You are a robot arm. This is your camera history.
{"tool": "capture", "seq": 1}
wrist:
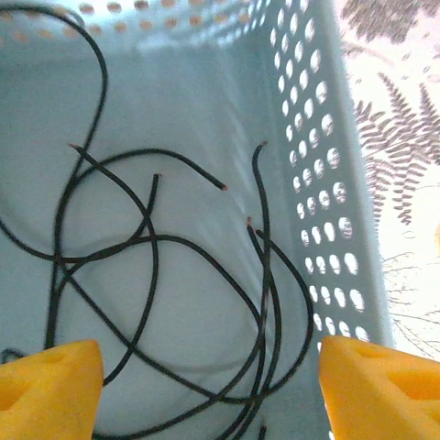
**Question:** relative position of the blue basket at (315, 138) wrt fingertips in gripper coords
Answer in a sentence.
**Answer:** Move 49 mm to the right, 36 mm up and 96 mm forward.

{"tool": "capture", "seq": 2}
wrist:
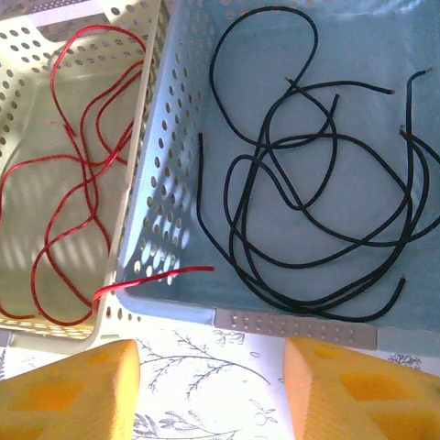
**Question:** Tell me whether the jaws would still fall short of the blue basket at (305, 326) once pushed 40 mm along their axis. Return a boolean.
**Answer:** True

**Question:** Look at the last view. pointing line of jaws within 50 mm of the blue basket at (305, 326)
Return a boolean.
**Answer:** False

